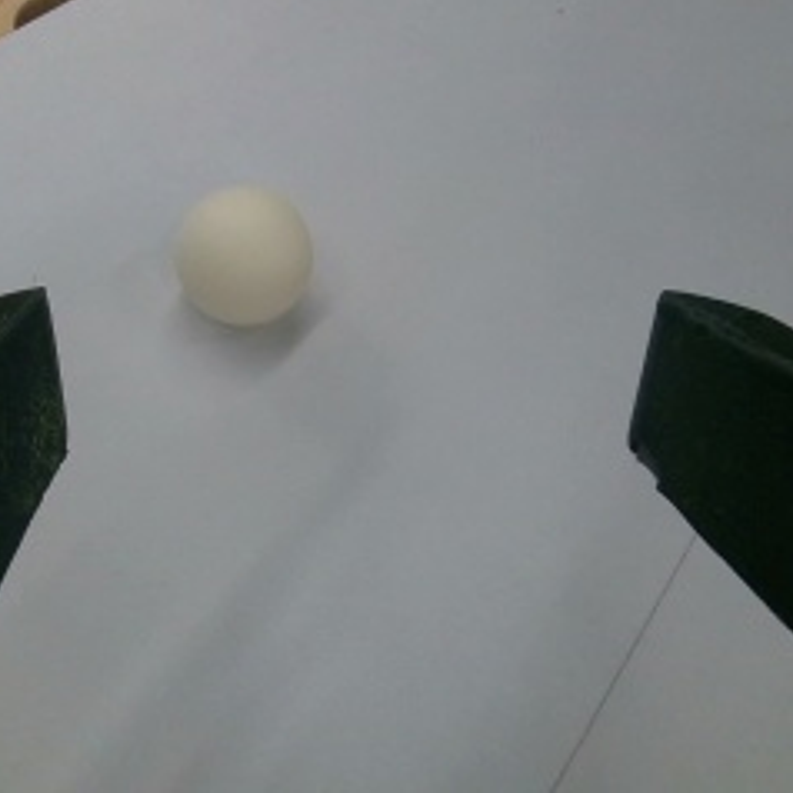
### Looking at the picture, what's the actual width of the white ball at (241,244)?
3.7 centimetres

